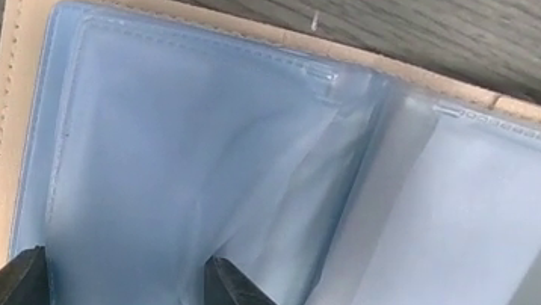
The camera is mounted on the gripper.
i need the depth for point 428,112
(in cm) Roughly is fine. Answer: 14 cm
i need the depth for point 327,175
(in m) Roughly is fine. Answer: 0.14 m
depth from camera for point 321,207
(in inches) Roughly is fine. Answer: 6 in
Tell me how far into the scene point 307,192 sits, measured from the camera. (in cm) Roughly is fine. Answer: 15 cm
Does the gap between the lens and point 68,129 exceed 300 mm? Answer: nope
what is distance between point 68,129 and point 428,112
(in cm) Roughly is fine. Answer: 8 cm
